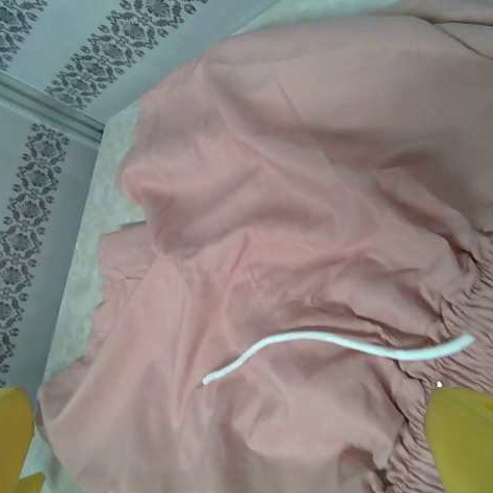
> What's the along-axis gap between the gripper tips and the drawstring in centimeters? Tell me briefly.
Approximately 10.0 cm.
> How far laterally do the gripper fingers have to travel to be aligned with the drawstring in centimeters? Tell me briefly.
My estimate is 12.0 cm to the right.
